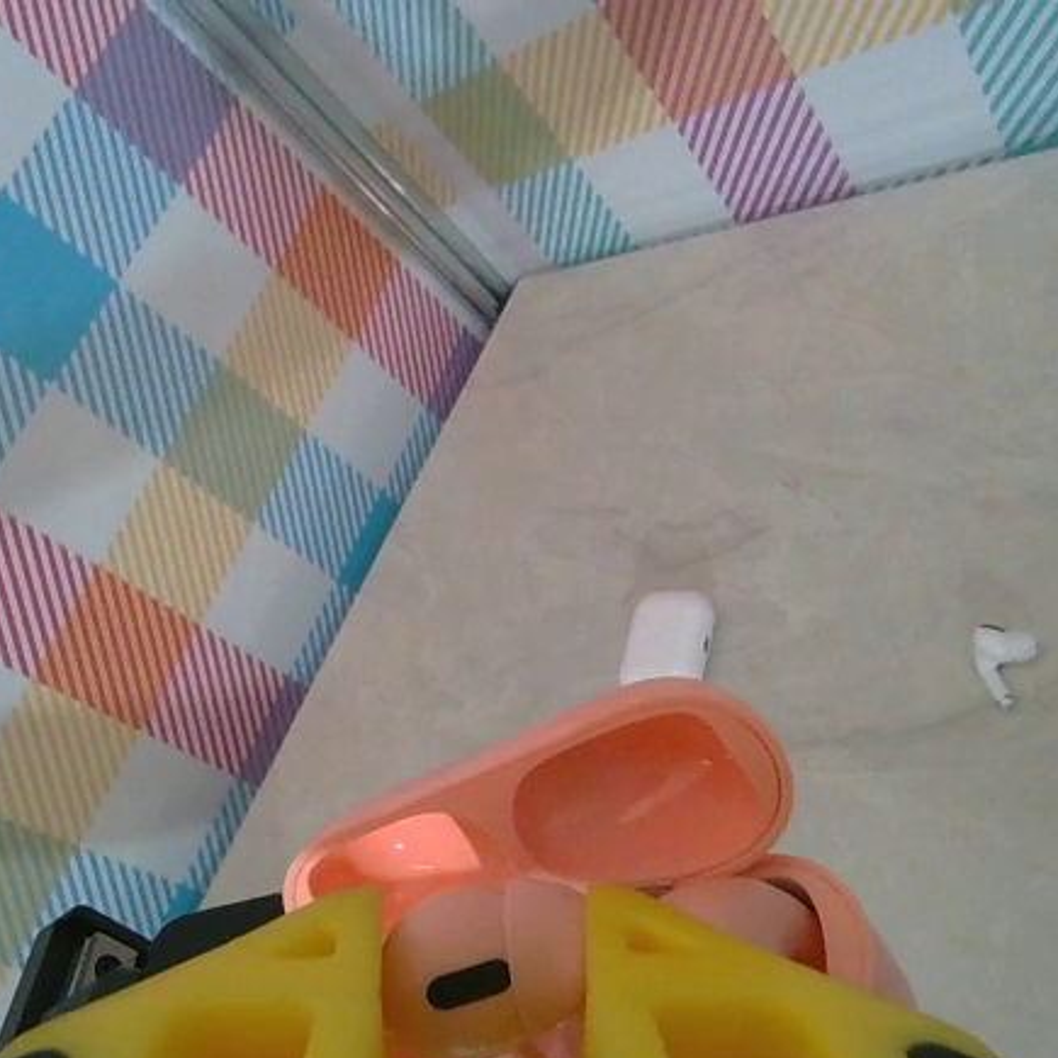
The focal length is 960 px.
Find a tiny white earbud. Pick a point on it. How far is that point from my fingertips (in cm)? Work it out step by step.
Where the fingertips would meet: at (483, 947), depth ≈ 9.3 cm
Tiny white earbud: at (1005, 657), depth ≈ 37.4 cm
Ahead = object depth - fingertip depth = 37.4 - 9.3 = 28.1 cm
Right of the fingertips ≈ 21.0 cm
Down from the fingertips ≈ -0.7 cm
Straight-line distance = √(ahead² + right² + down²) = √(28.1² + 21.0² + (-0.7)²) = 35.1 cm
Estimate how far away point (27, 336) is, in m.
0.618
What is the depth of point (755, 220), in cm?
65.2
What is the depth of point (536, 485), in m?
0.645
